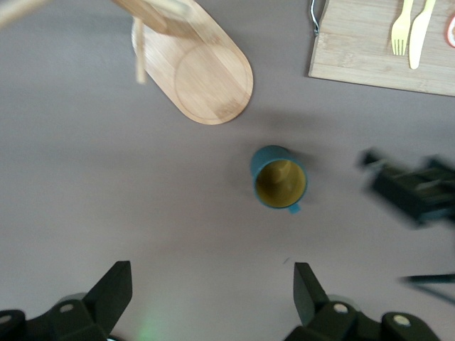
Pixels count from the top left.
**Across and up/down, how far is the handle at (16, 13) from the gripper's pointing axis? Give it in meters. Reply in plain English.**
The sideways and vertical offset from the gripper's axis to the handle at (16, 13) is 0.147 meters left and 0.176 meters up.

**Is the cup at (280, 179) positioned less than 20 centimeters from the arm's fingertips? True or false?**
False

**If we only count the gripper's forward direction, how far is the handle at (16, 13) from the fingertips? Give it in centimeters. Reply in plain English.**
Along where the gripper points, the separation between its tips and the handle at (16, 13) is 5.4 centimeters.

